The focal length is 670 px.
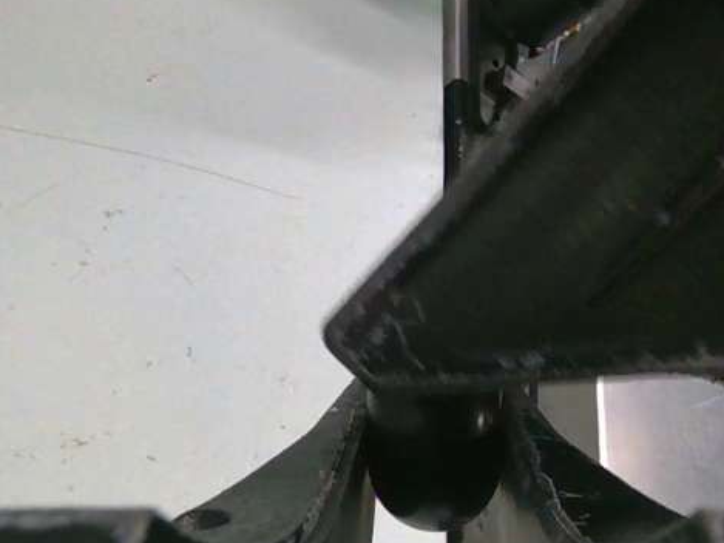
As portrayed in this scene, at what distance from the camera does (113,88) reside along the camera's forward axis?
322 mm

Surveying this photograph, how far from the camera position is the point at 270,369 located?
32.9 centimetres

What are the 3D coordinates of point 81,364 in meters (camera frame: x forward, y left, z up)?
(0.287, 0.114, -0.039)

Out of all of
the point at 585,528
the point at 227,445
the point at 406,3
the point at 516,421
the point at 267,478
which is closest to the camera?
the point at 585,528

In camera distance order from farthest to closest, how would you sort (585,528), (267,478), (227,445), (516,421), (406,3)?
(406,3)
(227,445)
(516,421)
(267,478)
(585,528)

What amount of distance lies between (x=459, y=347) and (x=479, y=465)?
0.033 meters

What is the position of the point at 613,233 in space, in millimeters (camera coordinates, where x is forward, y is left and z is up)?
(83, -33, 5)

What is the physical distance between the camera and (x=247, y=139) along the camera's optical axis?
35.1cm

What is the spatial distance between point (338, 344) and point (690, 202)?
0.050 meters

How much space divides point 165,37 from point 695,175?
31.0cm

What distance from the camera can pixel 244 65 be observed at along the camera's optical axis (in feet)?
1.180

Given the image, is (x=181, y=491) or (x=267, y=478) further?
(x=181, y=491)

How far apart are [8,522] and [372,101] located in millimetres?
382

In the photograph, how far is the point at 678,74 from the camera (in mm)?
81

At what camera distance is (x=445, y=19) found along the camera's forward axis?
44.5cm

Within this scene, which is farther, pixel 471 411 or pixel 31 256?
pixel 31 256

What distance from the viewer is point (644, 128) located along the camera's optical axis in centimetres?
8.2

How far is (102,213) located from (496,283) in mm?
256

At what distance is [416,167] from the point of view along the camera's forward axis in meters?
0.405

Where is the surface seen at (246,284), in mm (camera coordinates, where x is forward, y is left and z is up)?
(332, 55, -7)

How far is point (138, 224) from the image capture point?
1.026ft

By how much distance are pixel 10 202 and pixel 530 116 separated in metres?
0.261
